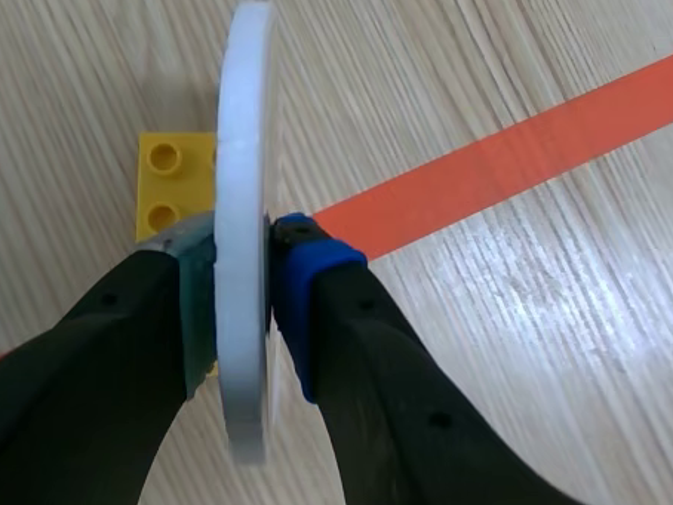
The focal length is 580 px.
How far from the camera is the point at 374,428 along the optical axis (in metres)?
0.073

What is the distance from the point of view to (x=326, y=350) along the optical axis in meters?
0.098

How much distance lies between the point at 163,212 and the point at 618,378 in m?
0.144

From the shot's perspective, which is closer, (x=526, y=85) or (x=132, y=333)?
(x=132, y=333)

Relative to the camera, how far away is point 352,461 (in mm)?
87

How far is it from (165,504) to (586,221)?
15.3 centimetres

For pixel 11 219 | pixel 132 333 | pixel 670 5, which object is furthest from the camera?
pixel 670 5

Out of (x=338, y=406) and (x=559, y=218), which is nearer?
(x=338, y=406)

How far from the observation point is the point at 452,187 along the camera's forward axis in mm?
180

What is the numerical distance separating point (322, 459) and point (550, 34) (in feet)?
0.494

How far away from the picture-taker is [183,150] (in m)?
0.151

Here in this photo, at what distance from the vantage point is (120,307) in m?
0.088

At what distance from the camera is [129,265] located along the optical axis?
0.325 feet

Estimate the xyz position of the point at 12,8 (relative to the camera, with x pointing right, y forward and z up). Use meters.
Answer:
(-0.101, 0.170, 0.076)

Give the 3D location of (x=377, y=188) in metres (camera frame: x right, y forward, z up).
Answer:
(0.012, 0.178, 0.020)

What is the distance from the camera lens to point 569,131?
0.605ft

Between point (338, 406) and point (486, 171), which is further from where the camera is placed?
point (486, 171)

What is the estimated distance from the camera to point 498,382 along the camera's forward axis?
0.586 ft

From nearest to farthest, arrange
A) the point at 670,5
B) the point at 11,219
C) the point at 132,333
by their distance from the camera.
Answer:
the point at 132,333 < the point at 11,219 < the point at 670,5

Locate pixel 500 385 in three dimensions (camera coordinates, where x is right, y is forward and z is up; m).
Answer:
(0.049, 0.179, -0.040)

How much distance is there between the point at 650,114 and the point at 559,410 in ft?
0.322

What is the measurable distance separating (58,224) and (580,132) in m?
0.164

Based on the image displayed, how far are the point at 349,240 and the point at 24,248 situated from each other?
0.097 meters
